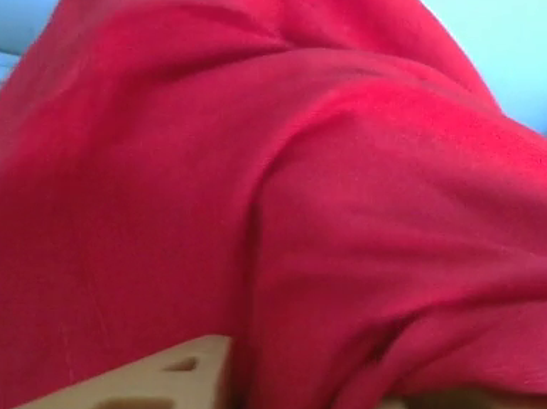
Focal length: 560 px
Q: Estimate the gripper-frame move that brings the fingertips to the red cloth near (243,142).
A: Left by 0.8 cm, up by 2.7 cm and forward by 2.8 cm
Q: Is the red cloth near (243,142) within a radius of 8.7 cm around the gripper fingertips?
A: Yes
